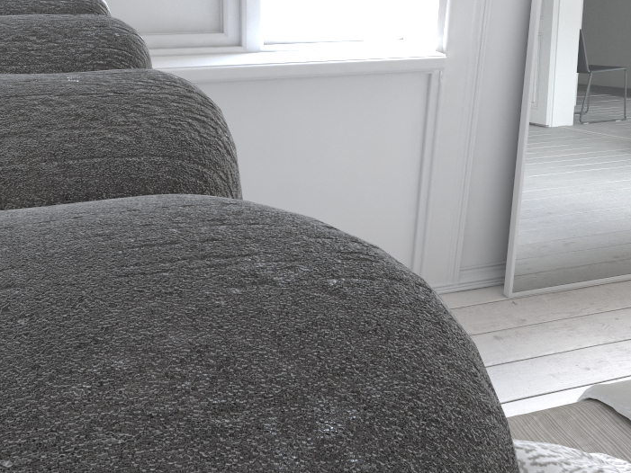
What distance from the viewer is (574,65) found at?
99.9 inches

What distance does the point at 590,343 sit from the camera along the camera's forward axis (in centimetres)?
246

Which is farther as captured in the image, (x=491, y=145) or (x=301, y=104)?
(x=491, y=145)

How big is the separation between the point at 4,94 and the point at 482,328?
236 centimetres

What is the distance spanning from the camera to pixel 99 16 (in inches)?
17.9

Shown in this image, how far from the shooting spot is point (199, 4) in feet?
7.43

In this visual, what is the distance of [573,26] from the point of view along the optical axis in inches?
98.1

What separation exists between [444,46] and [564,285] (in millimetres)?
972

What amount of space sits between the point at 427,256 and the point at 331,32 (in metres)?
0.80

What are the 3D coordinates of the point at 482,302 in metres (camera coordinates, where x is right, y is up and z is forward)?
(0.56, -0.22, 2.69)

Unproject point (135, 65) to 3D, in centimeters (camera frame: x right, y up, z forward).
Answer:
(-9, 9, 41)

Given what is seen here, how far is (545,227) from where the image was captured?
270 cm

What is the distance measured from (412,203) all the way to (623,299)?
0.82 m

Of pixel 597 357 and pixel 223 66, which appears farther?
pixel 597 357

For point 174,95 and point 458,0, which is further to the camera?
point 458,0

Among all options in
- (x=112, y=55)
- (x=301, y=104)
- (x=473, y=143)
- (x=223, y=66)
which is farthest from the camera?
(x=473, y=143)

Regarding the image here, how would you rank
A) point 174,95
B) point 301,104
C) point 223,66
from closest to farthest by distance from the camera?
point 174,95
point 223,66
point 301,104

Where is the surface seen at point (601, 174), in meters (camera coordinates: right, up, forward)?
(0.96, 0.21, 2.71)

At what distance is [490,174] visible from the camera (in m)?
2.67

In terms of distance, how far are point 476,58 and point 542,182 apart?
0.48 m

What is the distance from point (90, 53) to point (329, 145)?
2024 mm

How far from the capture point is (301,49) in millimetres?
2339

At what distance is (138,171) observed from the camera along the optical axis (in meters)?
0.24
